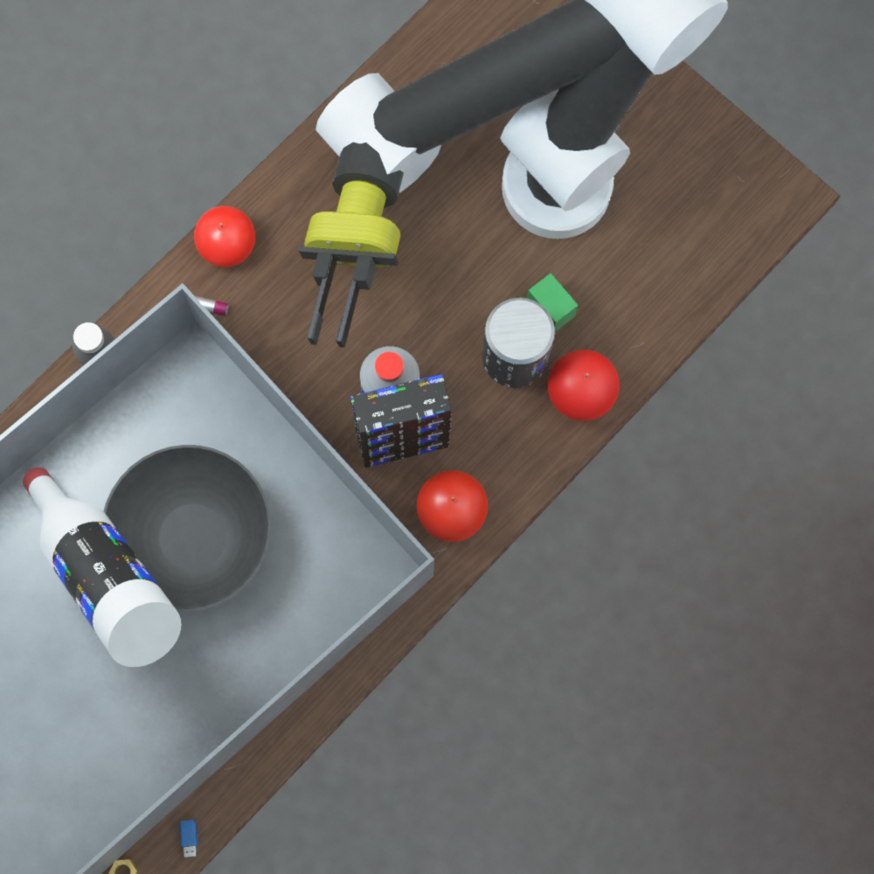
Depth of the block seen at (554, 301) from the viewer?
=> 1.99 meters
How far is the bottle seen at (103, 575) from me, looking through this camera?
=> 1.76 meters
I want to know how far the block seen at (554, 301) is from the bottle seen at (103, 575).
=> 0.59 meters
